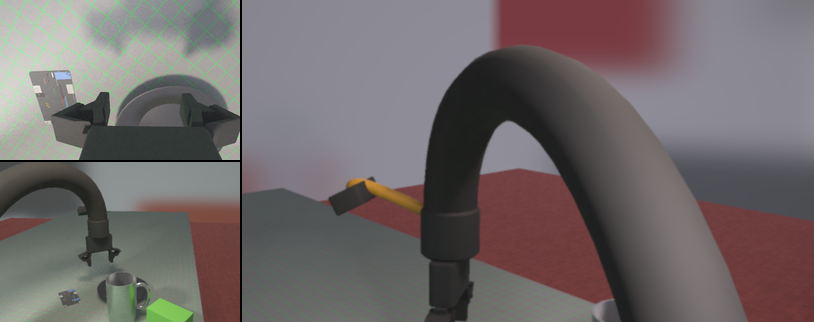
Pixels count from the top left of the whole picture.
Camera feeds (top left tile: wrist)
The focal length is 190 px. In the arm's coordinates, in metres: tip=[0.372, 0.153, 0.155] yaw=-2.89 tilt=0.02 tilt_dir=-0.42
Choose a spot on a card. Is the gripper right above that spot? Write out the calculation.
Card: pixel (53, 91)
Going straight down, the gripper lands at: (143, 71)
Offset right in the picture ≈ -0.123 m
Offset up in the picture ≈ -0.032 m
Picture right, in the arm's axes = (cos(yaw), sin(yaw)) = (cos(-2.89), sin(-2.89)) = (-0.969, -0.249)
Picture up, in the arm's axes = (-sin(yaw), cos(yaw)) = (0.249, -0.969)
Move = offset right × picture right + offset up × picture up = -0.123 × (-0.969, -0.249) + (-0.032) × (0.249, -0.969) = (0.111, 0.062) m
Goal = tip + move = (0.372, 0.153) + (0.111, 0.062) = (0.483, 0.215) m
Distance to move = √(0.111² + 0.062²) = 0.127 m
Lined up (within 0.02 m)? 0.127 ≥ 0.02, so no
